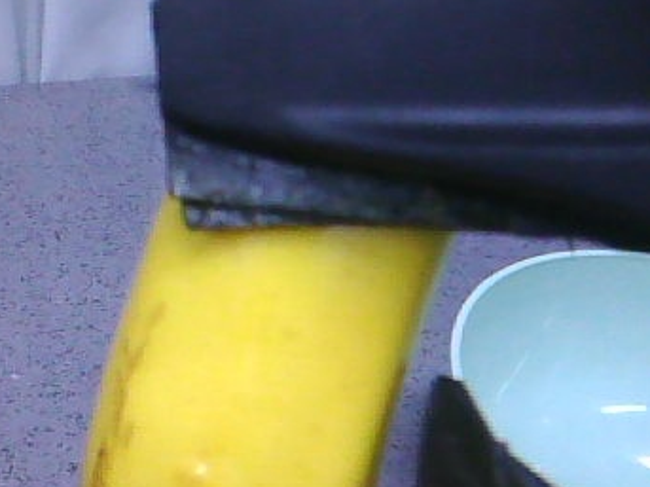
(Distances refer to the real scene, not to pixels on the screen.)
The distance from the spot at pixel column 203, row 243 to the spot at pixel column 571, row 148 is 0.040 m.
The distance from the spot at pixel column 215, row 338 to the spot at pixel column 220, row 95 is 0.027 m.
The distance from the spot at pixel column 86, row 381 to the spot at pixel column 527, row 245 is 0.300 m.
